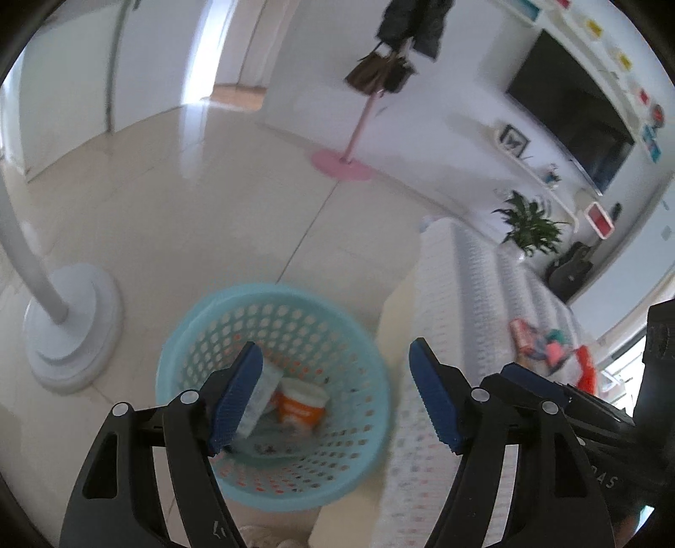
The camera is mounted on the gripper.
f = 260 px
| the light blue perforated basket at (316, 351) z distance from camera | 0.39 m |
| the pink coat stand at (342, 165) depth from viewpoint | 1.40 m |
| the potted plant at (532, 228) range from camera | 1.22 m |
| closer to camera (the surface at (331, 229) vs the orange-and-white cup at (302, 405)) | the orange-and-white cup at (302, 405) |
